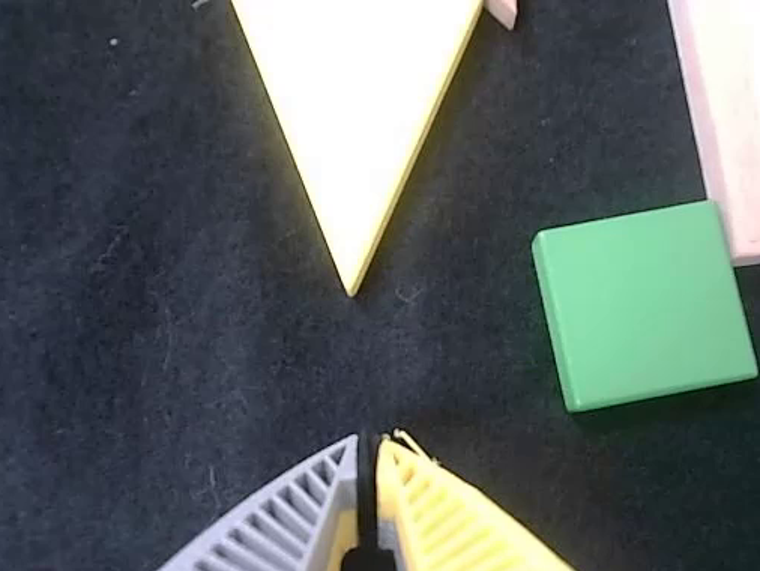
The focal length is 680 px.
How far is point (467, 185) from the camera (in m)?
0.139
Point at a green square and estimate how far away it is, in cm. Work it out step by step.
Position in the image: (642, 305)
Edges: (547, 324), (738, 286)
Apparent size = √((738 - 547)² + (324 - 286)²) = 195 px
Actual size ≈ 3.5 cm
Depth = focal length × actual size / apparent size = 680 × 3.5 / 195 = 12.2 cm
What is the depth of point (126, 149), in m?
0.142
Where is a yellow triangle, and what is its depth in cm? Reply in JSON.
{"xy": [353, 113], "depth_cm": 13.7}
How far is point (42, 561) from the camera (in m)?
0.132
